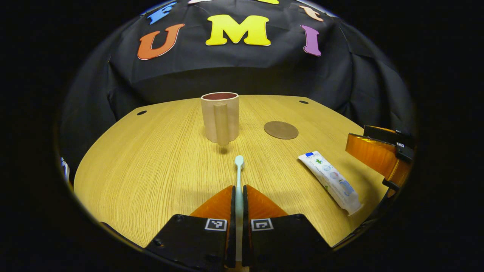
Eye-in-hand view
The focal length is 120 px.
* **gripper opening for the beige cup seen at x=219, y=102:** 2.7 inches
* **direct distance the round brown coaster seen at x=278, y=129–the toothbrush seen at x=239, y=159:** 6.3 inches
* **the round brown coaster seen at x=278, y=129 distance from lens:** 11.7 inches
